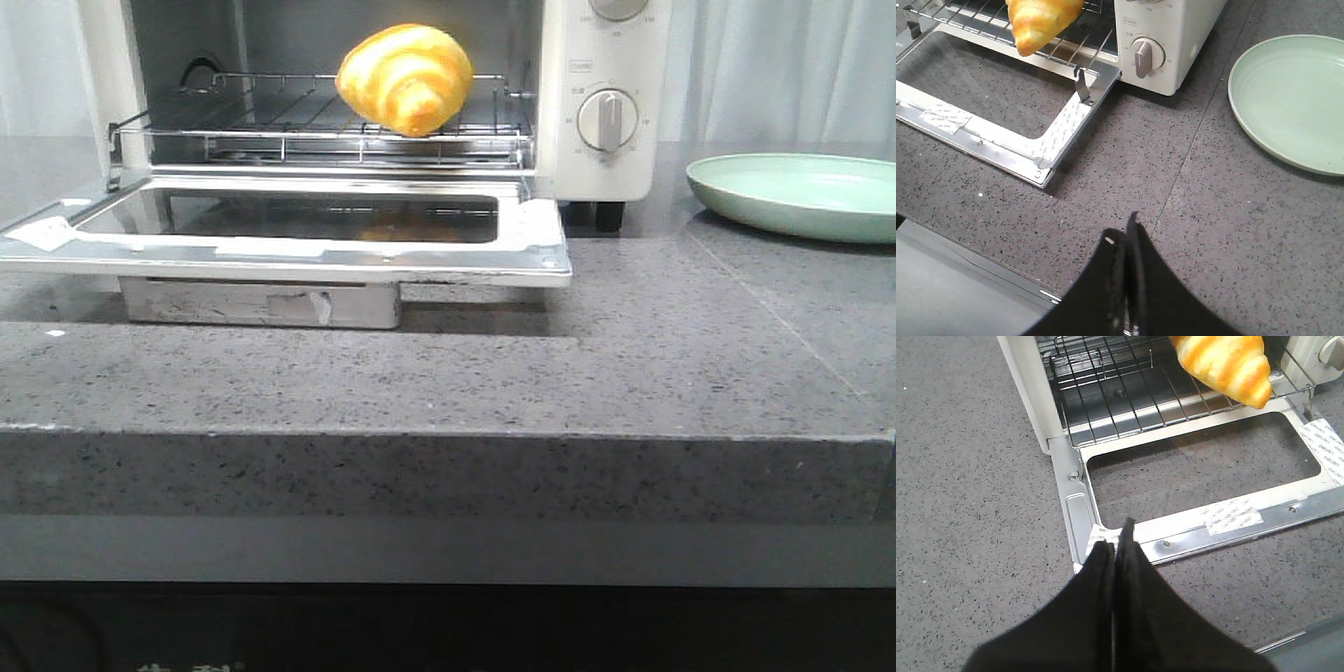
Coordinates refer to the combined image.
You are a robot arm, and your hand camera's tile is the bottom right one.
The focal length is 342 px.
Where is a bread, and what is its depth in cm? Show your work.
Location: (1225, 365)
Endpoints: (1187, 372), (1270, 372)
Span in the image = 1270 − 1187 = 83 px
Real span ≈ 7.5 cm
Depth = focal length × real span / span in the image = 342 × 7.5 / 83 = 30.9 cm
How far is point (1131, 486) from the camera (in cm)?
37.8
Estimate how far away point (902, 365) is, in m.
0.529
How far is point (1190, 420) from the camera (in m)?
0.372
